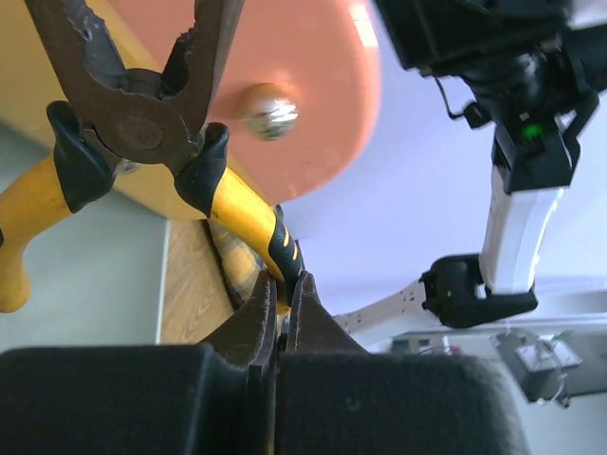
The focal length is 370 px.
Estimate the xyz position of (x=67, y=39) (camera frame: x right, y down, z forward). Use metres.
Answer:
(-0.051, -0.041, 0.079)

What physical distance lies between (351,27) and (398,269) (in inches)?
34.74

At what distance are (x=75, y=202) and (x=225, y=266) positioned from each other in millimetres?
432

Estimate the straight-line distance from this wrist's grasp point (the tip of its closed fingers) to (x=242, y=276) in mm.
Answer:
396

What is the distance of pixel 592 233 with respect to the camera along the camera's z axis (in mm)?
786

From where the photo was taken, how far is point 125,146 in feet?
0.307

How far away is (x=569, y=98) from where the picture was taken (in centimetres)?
30.5

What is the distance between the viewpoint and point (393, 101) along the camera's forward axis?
0.728 m

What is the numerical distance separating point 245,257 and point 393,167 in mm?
430

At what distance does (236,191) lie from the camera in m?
0.110

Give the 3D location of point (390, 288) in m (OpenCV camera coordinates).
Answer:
(0.228, 0.153, 1.005)

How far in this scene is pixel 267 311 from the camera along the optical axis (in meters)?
0.100

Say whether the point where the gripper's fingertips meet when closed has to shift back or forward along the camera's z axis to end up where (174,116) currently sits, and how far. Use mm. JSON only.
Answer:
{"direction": "back", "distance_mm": 60}

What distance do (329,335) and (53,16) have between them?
0.294ft

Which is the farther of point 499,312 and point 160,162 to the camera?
point 499,312

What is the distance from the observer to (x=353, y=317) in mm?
643

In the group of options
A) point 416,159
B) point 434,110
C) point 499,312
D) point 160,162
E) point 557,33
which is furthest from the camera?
point 416,159

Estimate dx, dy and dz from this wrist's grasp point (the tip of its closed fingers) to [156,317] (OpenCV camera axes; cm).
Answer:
(-9.5, 3.9, 10.0)

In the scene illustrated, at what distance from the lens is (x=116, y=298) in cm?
25.0

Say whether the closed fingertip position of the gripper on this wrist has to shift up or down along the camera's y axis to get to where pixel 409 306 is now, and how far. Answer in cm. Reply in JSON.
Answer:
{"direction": "down", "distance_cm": 9.4}

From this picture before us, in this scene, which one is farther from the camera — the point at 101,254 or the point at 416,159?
the point at 416,159

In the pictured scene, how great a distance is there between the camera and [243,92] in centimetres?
14.4

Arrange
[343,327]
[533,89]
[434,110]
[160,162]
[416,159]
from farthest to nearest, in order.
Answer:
[416,159]
[434,110]
[343,327]
[533,89]
[160,162]

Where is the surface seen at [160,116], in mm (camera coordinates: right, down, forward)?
(-35, -28, 89)

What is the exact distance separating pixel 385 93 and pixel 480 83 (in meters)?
0.453

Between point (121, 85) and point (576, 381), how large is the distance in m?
1.054

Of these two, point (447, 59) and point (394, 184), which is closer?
point (447, 59)
